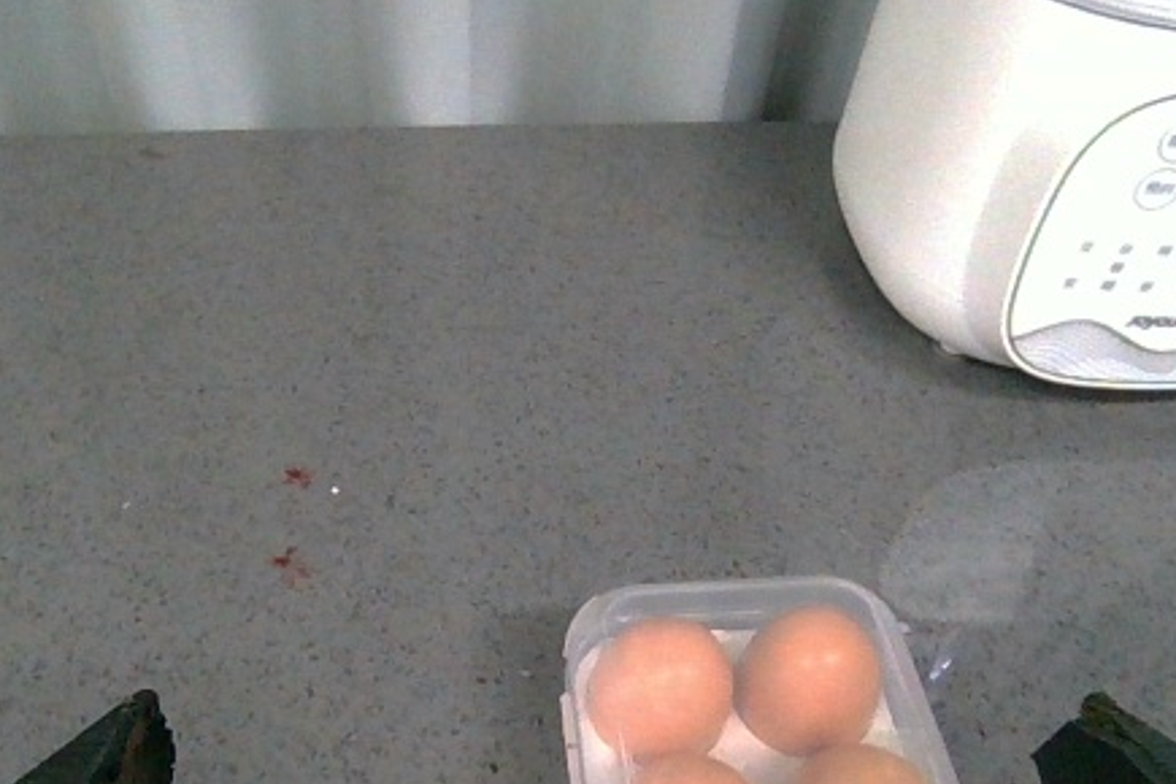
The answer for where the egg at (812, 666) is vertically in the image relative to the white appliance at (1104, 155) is down.
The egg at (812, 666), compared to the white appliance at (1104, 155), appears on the left side in the image.
